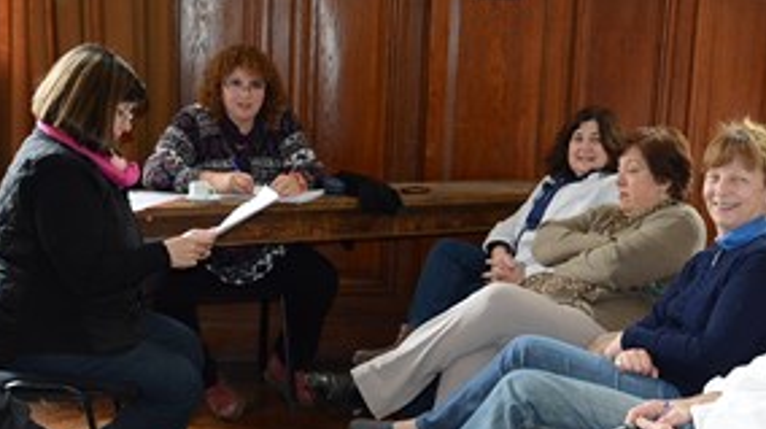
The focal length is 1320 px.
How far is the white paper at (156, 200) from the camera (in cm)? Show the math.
Opposite edges: (129, 202), (184, 196)
Physical size ≈ 16.3 cm
Size in pixels = √((184 − 129)² + (202 − 196)²) = 55 px
Distance from the camera = focal length × physical size / size in pixels = 1320 × 16.3 / 55 = 391.2 cm
